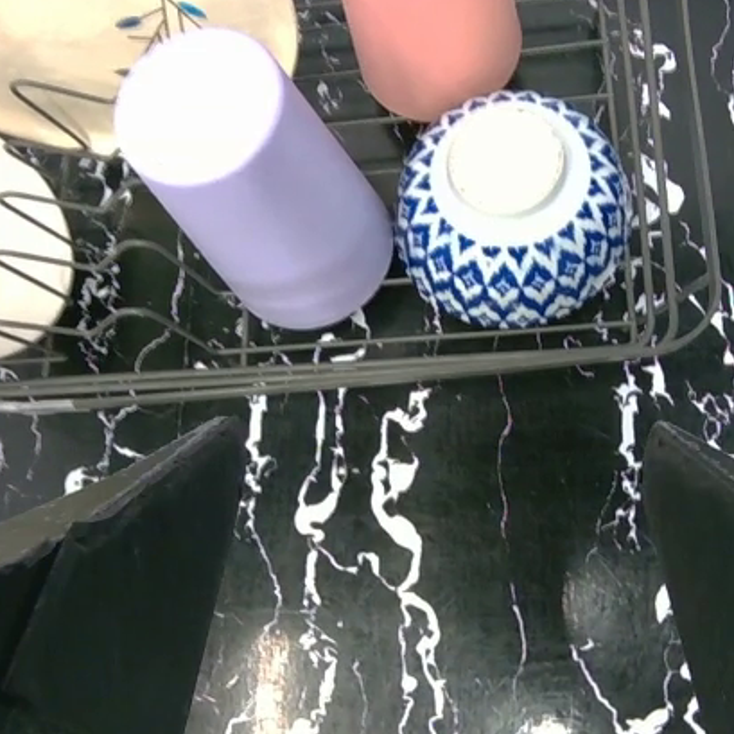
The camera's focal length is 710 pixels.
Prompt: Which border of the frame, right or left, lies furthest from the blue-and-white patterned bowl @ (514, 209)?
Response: Left

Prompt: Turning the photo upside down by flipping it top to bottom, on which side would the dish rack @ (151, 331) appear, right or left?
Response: Left

